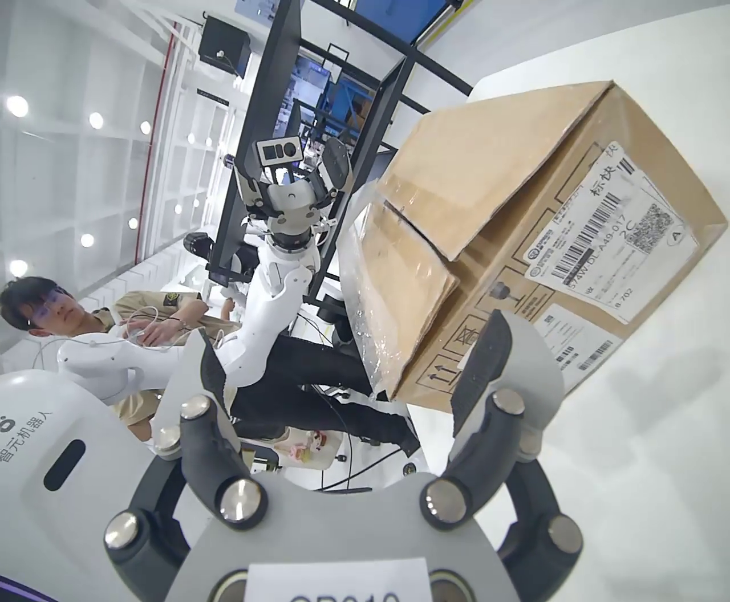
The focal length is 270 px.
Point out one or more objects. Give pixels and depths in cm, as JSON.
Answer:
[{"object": "shipping label", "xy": [604, 227], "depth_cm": 16.4}]

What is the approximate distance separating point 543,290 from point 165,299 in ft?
3.993

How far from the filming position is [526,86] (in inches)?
16.70

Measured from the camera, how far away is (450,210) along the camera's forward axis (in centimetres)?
20.8

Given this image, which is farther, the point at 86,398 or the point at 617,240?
the point at 86,398

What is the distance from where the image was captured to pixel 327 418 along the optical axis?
3.489 ft

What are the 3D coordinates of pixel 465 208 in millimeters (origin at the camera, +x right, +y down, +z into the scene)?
(75, -64, 190)

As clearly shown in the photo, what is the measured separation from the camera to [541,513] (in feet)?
0.215

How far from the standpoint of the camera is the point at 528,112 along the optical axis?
166 mm

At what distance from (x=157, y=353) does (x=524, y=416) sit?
67.2cm

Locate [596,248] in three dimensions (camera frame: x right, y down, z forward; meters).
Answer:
(0.156, -0.035, 0.172)

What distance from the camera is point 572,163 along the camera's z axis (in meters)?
0.142

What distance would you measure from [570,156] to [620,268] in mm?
97

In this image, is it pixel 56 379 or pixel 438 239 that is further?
pixel 56 379

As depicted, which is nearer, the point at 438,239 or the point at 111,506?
the point at 438,239

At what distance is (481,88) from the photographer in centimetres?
56.7

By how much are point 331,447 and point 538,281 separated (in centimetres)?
134.2

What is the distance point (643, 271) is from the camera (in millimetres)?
184
